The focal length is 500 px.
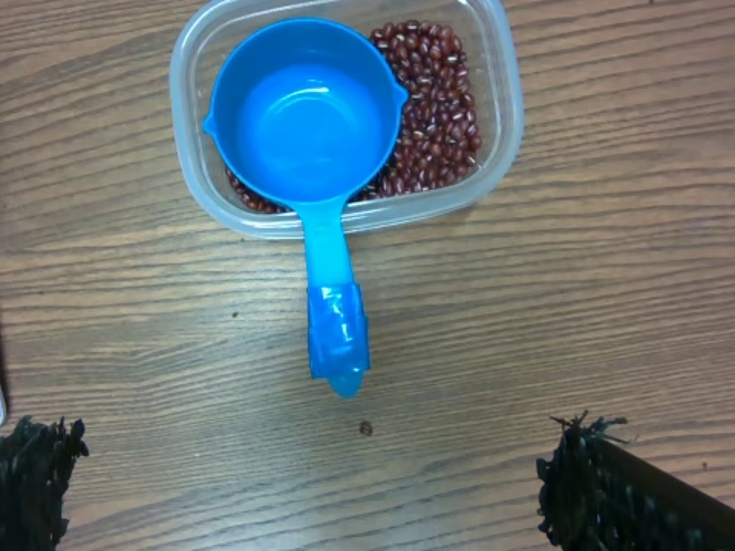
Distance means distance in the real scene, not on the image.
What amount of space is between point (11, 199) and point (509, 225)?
305 mm

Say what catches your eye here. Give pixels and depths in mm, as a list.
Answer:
- scoop [307, 115]: 265 mm

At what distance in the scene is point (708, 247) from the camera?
31.7 cm

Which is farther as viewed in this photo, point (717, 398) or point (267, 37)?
point (717, 398)

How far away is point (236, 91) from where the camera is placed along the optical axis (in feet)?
0.774

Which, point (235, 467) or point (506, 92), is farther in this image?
point (235, 467)

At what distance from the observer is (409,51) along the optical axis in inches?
10.29

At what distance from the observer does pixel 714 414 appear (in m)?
0.319

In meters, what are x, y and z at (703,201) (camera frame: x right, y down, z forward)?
(0.199, -0.044, 0.316)

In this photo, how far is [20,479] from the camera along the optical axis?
74mm

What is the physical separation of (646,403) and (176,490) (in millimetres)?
290

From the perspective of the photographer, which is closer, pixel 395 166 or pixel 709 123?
pixel 395 166

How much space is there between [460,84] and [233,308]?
178 mm

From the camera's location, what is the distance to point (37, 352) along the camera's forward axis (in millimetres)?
286

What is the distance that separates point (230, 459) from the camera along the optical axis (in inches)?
11.68

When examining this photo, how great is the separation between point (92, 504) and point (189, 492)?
6.1 cm

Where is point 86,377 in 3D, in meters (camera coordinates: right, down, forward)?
(-0.173, 0.063, 0.289)

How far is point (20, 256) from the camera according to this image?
0.933ft
